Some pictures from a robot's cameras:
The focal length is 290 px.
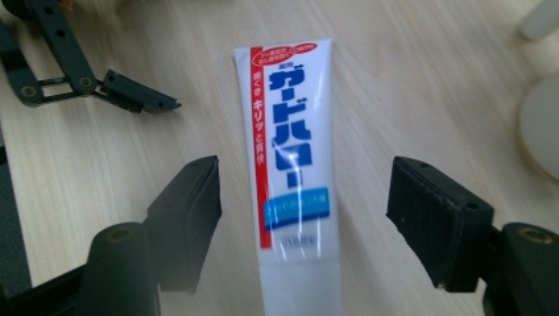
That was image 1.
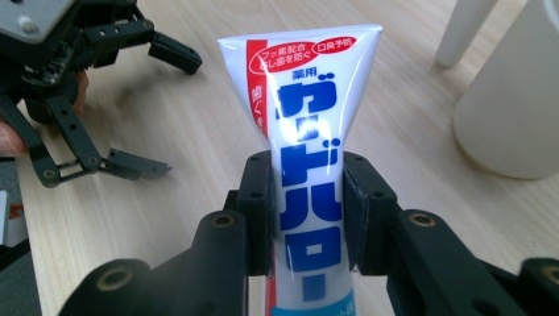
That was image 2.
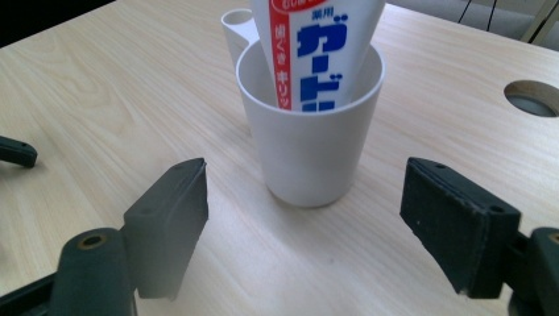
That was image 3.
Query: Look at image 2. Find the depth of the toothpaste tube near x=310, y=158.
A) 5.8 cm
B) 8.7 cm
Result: B
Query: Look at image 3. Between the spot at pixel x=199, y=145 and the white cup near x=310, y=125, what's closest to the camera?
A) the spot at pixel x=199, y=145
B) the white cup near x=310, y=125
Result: B
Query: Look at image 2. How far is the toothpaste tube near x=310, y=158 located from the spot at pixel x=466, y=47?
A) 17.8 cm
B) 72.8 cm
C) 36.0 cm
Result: A
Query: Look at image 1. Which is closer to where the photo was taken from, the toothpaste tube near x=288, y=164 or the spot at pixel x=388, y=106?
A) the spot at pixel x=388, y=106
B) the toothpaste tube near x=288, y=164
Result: B
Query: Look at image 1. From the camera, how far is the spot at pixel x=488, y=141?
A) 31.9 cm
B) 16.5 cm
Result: B
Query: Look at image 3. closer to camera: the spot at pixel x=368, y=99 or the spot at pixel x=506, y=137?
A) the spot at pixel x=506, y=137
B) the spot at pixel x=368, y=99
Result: B
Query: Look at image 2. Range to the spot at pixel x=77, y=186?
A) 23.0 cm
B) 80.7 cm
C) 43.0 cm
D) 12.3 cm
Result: A
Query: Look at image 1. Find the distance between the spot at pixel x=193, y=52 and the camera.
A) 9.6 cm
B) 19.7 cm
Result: B
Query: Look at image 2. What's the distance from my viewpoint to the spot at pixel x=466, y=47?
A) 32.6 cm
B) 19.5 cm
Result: B
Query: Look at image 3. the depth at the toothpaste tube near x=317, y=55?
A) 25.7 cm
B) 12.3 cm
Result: B
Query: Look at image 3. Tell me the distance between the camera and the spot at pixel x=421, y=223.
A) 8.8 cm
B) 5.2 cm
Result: A
